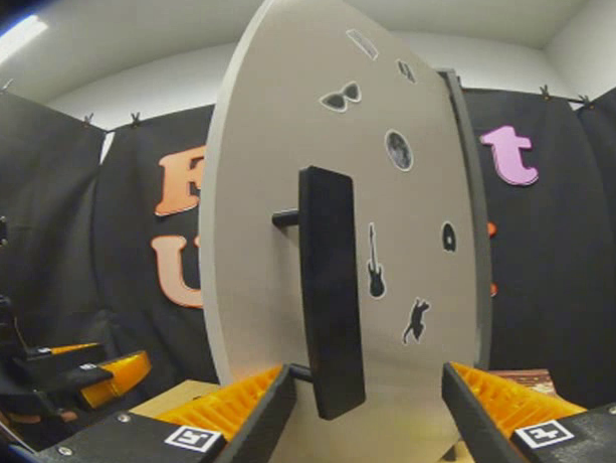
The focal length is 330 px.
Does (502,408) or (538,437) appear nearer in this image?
(538,437)

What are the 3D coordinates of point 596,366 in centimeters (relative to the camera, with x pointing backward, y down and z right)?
(-58.0, 46.0, 84.1)

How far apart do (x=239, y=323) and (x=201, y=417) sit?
1.93 inches

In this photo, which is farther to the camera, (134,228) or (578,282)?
(134,228)

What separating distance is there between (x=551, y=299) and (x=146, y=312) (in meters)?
1.271

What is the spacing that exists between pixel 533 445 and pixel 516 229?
0.906 m

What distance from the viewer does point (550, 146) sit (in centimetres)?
82.5

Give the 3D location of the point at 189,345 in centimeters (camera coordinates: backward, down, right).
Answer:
(-96.5, 42.0, -41.3)

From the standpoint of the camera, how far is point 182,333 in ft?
3.172

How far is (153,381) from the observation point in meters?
0.936

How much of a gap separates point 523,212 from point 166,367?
129.1 cm

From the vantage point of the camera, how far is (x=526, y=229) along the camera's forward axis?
2.515ft

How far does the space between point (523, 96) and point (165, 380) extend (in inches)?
71.23

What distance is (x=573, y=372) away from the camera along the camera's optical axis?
605mm

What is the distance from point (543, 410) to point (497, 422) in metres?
0.017

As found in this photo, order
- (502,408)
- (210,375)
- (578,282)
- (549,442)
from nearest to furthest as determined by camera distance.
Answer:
1. (549,442)
2. (502,408)
3. (578,282)
4. (210,375)

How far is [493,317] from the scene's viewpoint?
73.5 centimetres

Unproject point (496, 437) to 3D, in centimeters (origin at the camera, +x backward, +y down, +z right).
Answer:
(-6.3, 6.9, 5.2)

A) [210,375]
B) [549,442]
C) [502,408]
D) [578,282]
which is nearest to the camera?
[549,442]

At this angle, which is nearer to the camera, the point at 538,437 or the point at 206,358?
the point at 538,437

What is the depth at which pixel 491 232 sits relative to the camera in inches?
31.40

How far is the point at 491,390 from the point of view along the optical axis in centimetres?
9.6

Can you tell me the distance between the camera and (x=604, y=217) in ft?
2.262
